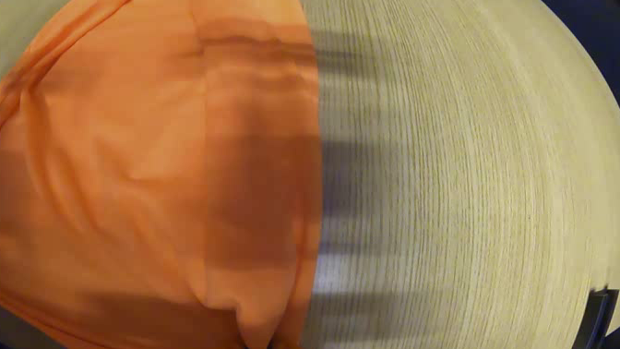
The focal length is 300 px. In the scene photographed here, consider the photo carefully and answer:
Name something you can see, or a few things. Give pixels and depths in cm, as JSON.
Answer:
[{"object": "pale wood-grain table", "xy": [473, 151], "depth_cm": 17.3}, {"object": "shirt", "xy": [141, 170], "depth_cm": 13.5}]

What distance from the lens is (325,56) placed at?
7.13 inches

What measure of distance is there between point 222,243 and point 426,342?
5.32 inches

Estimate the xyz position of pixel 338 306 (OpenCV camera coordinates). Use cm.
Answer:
(1.7, 7.7, 14.0)

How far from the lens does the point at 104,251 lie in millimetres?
122

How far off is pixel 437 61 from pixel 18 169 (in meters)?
0.306

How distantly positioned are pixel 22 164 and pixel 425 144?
0.850ft

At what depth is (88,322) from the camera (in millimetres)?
109

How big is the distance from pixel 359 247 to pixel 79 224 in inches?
6.11

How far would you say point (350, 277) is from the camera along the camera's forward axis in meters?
0.145

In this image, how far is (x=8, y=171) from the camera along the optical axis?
12.1 cm

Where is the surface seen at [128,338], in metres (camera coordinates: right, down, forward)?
(-0.093, 0.097, 0.111)

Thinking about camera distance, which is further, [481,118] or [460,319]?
[481,118]

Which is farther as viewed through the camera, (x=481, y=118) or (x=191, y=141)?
(x=481, y=118)

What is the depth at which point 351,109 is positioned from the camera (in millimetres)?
173

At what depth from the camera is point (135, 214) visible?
128mm

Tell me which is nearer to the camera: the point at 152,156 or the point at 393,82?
the point at 152,156

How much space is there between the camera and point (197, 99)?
15.0 cm
